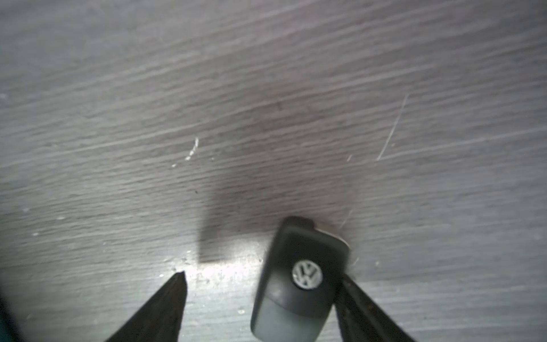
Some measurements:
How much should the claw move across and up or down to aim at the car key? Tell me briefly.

Jog 0.017 m right and 0.020 m up.

